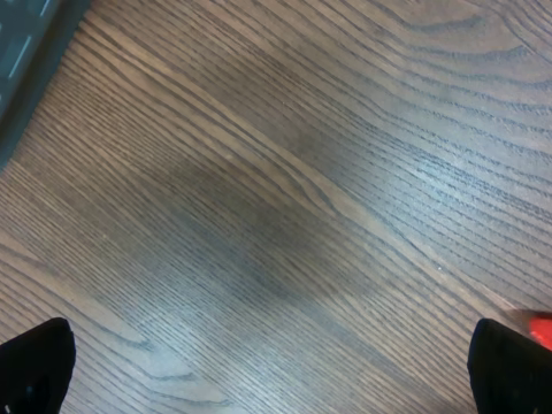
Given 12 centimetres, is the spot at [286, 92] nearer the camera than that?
no

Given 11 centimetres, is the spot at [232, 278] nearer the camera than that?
no

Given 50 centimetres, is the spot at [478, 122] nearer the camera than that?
yes

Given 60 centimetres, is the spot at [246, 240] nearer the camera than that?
yes

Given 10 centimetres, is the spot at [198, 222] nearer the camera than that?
no

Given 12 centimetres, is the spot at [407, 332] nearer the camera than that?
no

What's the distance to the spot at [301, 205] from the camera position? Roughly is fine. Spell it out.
twenty-three centimetres

